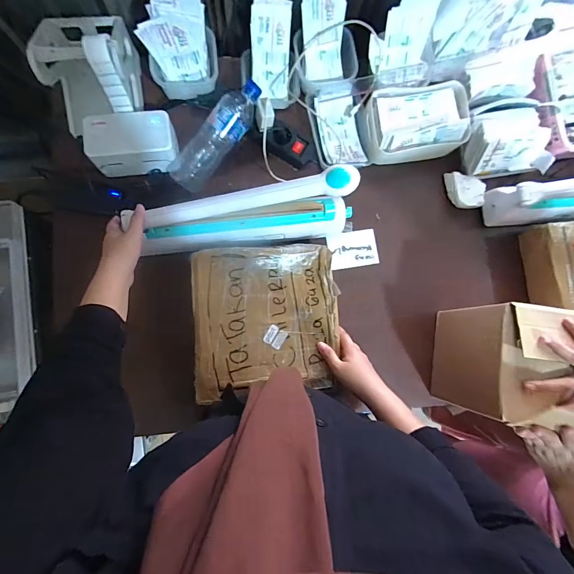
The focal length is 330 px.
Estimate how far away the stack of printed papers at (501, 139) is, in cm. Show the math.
Edge pixels: (461, 159), (553, 159)
True size ≈ 19.2 cm
Size in the image = 553 − 461 = 92 px
Depth = focal length × true size ÷ size in the image = 330 × 19.2 ÷ 92 = 68.9 cm
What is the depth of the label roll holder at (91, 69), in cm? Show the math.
Edge pixels: (36, 28), (80, 135)
True size ≈ 20.9 cm
Size in the image = √((80 − 36)² + (135 − 28)²) = 116 px
Depth = focal length × true size ÷ size in the image = 330 × 20.9 ÷ 116 = 59.5 cm
